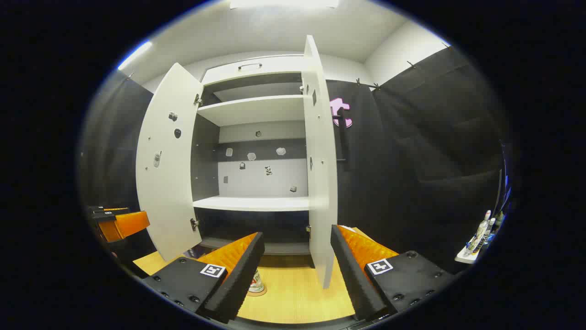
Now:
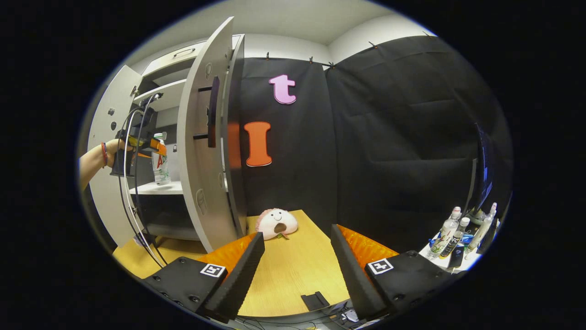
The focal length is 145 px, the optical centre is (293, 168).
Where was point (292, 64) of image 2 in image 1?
[343, 87]
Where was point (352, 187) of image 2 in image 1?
[403, 205]
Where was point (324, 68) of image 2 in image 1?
[370, 89]
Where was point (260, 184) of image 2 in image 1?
hidden
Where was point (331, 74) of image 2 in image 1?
[378, 95]
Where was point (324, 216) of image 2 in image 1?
[376, 233]
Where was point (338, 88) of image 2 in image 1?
[387, 110]
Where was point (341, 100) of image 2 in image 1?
[391, 123]
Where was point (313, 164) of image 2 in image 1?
[370, 184]
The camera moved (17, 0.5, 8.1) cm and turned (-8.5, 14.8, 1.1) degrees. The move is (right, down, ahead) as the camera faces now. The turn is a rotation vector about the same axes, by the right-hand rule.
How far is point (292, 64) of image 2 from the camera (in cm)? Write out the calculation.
In image 1: (343, 87)
Lens distortion: too large to triangulate
Depth ≈ 92.9 cm
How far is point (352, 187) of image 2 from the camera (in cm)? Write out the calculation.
In image 1: (403, 205)
Lens distortion: too large to triangulate
Depth ≈ 102.2 cm
